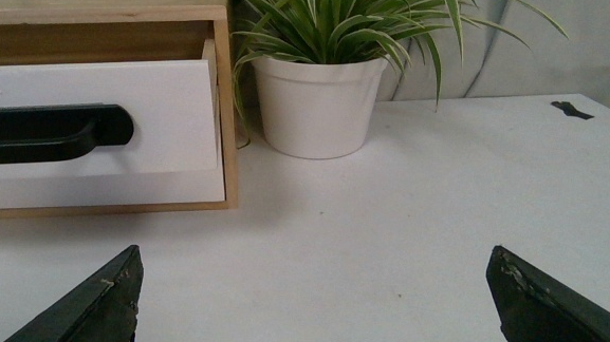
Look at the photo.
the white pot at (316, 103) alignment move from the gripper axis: 41 millimeters right and 114 millimeters down.
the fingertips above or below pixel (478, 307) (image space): Above.
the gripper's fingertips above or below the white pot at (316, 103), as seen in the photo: Below.
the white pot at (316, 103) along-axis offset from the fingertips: 372 millimeters.
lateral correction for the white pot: Right.
